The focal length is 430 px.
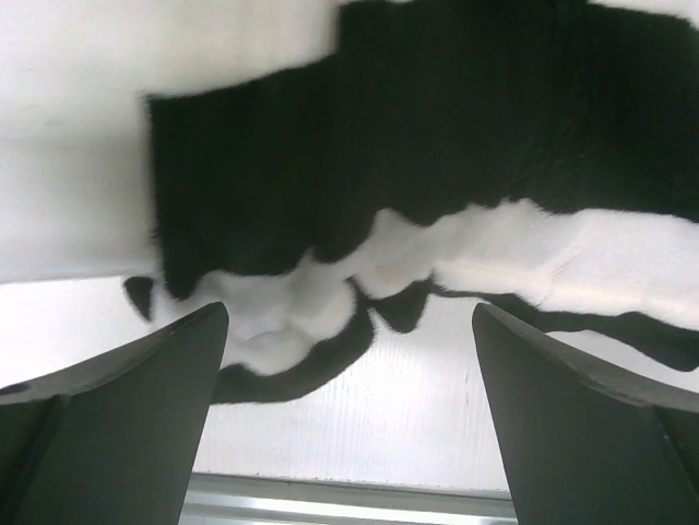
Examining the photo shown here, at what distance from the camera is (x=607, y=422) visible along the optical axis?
7.2 cm

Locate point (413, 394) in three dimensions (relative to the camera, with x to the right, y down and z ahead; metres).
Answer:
(0.045, 0.099, 0.327)

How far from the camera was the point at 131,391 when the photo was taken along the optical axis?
3.41 inches

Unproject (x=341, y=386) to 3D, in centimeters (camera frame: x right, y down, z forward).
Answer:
(-1.1, 9.2, 32.2)

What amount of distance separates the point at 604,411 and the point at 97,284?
329 mm

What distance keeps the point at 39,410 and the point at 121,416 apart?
0.89 inches

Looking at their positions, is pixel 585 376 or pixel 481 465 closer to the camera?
pixel 585 376

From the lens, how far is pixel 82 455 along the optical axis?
0.071 meters

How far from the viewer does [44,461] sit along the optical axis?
0.062m

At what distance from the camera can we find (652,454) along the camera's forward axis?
0.200 ft

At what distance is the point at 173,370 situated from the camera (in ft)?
0.350

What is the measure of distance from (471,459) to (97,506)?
1.016 ft

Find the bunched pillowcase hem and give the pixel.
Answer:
[329,219]

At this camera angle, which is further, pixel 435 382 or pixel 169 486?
pixel 435 382

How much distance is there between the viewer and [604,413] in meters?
0.073

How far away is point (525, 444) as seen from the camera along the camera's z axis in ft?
0.349

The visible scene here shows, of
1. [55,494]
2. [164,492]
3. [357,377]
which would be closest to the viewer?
[55,494]

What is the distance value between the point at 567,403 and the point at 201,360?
0.100 meters
